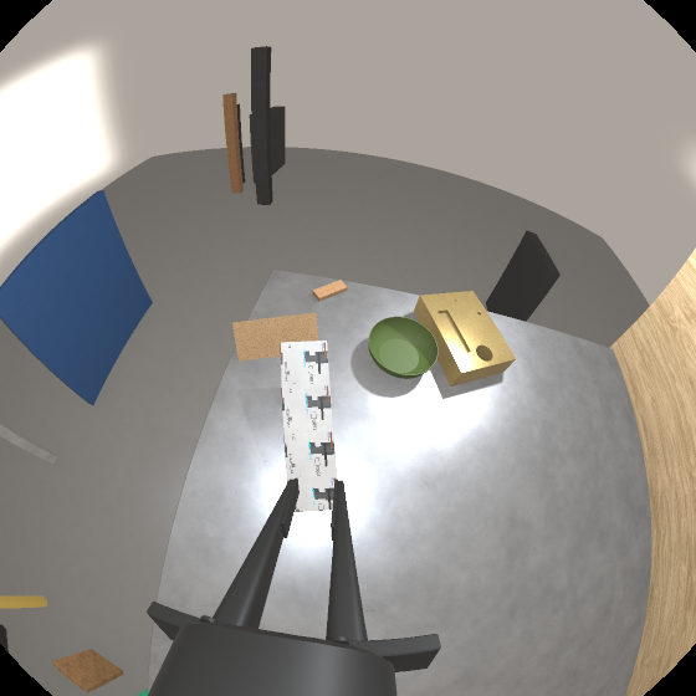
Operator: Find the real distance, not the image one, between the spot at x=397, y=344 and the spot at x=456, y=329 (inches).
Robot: ~4 in
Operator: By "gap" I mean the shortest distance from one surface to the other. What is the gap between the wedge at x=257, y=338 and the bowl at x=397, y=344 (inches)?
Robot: ~3 in
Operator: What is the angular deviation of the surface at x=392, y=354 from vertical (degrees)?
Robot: ~90°
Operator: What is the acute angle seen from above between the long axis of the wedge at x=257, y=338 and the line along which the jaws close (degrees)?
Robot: ~13°
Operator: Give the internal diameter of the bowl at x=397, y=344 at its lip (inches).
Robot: ~4 in
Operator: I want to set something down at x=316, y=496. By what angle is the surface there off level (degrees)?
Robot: ~18°
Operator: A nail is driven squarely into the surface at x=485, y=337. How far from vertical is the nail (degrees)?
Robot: ~0°
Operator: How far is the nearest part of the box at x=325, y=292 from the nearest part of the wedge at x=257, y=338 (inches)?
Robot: ~3 in
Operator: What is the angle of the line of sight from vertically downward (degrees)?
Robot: ~36°
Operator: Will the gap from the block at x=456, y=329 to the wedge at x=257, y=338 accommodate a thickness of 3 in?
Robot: Yes
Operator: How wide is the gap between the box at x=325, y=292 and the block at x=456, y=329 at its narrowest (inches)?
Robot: ~5 in
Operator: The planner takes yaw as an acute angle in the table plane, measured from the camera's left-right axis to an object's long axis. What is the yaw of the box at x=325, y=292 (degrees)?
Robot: ~34°
